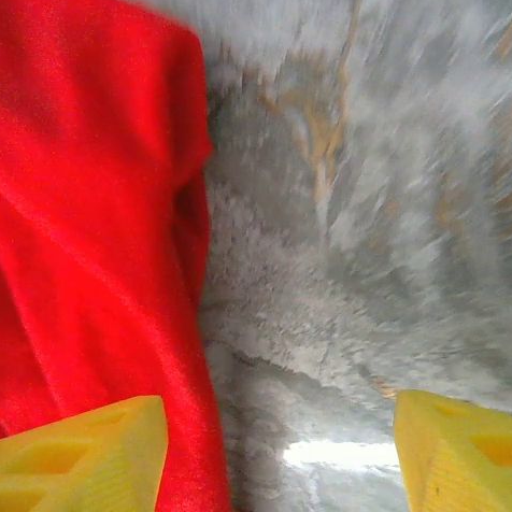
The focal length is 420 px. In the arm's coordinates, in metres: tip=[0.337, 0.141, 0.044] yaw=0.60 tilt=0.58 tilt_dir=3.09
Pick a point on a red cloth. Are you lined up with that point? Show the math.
Red cloth: at (70, 143)
Going straight down, the gripper lands at: (327, 369)
Offset right in the picture ≈ -0.068 m
Offset up in the picture ≈ 0.066 m
Picture right, in the arm's axes = (cos(yaw), sin(yaw)) = (cos(0.60), sin(0.60)) = (0.825, 0.565)
Picture up, in the arm's axes = (-sin(yaw), cos(yaw)) = (-0.565, 0.825)
Move = offset right * picture right + offset up * picture up = -0.068 * (0.825, 0.565) + 0.066 * (-0.565, 0.825) = (-0.093, 0.016) m
Goal = tip + move = (0.337, 0.141) + (-0.093, 0.016) = (0.244, 0.157) m
Distance to move = sqrt((-0.093)^2 + 0.016^2) = 0.094 m
Lined up (within 0.02 m)? 0.094 >= 0.02, so no
